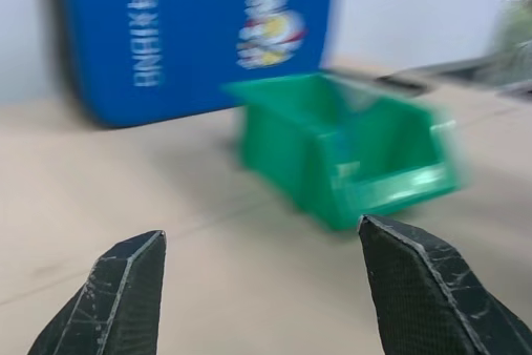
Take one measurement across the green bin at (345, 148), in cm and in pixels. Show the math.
Physical span ≈ 16.1 cm
Edges: (243, 161), (445, 136)
Apparent span = sqrt((445 - 243)^2 + (161 - 136)^2) = 204 px
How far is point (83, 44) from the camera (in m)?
0.39
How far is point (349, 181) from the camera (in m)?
0.27
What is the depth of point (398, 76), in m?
0.65
